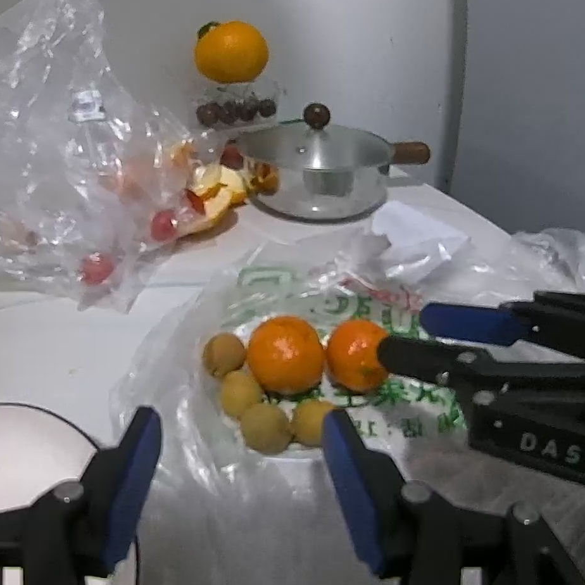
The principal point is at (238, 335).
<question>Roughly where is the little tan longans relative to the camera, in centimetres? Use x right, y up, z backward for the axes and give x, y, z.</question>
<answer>(1.3, -5.3, -18.6)</answer>
